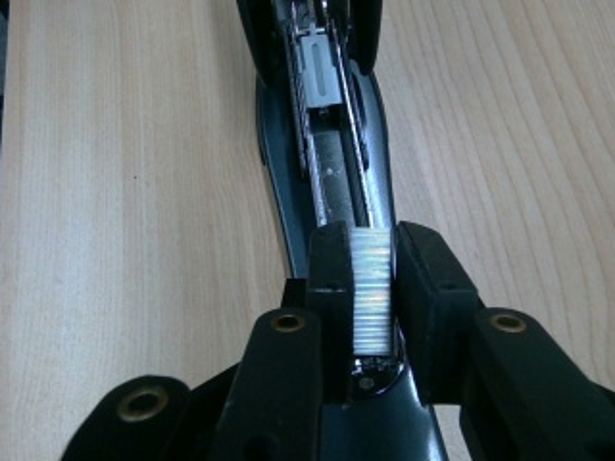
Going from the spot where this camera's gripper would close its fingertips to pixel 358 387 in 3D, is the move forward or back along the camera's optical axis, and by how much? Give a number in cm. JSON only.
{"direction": "forward", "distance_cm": 2.3}

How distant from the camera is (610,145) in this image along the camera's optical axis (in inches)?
6.71

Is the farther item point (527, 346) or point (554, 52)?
point (554, 52)

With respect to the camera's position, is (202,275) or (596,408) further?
(202,275)

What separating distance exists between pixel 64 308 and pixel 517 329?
0.16m

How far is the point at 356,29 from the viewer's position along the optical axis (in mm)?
147

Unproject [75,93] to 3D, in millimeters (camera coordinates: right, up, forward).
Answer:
(-105, 63, 196)

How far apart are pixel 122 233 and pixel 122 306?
3.0cm

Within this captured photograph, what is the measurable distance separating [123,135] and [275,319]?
0.15 meters

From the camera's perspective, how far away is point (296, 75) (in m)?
0.14

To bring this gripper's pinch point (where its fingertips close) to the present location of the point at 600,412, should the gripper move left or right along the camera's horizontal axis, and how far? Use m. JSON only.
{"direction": "right", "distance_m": 0.020}

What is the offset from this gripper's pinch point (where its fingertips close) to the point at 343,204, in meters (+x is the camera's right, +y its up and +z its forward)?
(-0.004, 0.017, 0.027)

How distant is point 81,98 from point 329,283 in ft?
0.56

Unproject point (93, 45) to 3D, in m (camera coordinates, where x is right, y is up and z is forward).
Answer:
(-0.101, 0.088, 0.204)

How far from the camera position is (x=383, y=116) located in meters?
0.17

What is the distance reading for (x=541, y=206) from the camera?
0.541 ft

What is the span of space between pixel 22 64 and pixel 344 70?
0.16 metres

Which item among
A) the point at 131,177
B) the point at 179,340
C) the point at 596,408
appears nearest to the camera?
the point at 596,408

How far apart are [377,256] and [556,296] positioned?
0.09m

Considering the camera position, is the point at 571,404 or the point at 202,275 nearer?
the point at 571,404

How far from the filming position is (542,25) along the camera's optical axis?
0.626ft

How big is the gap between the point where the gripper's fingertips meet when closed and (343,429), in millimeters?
59

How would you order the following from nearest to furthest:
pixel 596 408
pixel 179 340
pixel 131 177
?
1. pixel 596 408
2. pixel 179 340
3. pixel 131 177

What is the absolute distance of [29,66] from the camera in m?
0.20

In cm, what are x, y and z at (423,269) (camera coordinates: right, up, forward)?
(2.3, -0.8, 8.2)

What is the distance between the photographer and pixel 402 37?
19.4 centimetres

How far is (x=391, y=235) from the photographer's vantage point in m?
0.11
